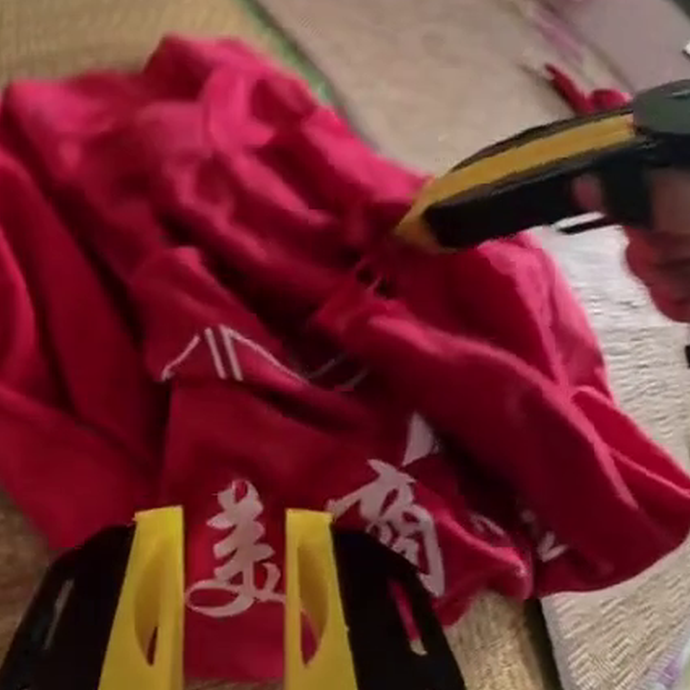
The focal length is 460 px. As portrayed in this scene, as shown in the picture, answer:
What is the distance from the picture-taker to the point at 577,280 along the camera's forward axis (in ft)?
1.478

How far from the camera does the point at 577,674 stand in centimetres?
24.7

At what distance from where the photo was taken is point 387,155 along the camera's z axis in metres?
0.391

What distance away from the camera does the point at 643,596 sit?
323 millimetres

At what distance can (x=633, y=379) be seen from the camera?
435 millimetres

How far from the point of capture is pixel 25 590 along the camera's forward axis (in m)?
0.140

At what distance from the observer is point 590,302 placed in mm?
445

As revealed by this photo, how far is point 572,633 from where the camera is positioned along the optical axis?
25.8 centimetres
